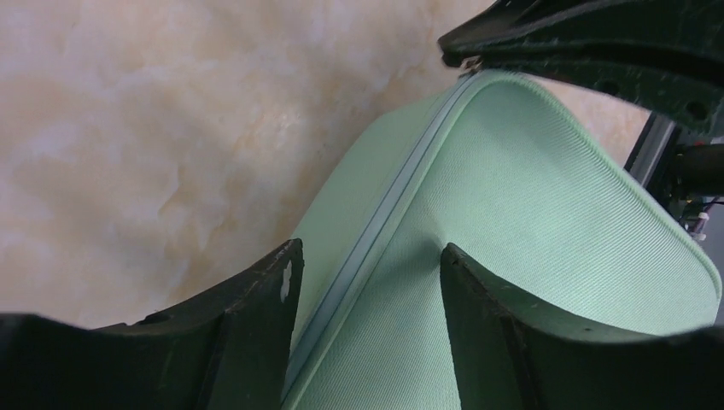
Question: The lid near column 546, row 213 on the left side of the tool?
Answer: no

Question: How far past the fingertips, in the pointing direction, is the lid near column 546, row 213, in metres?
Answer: 0.029

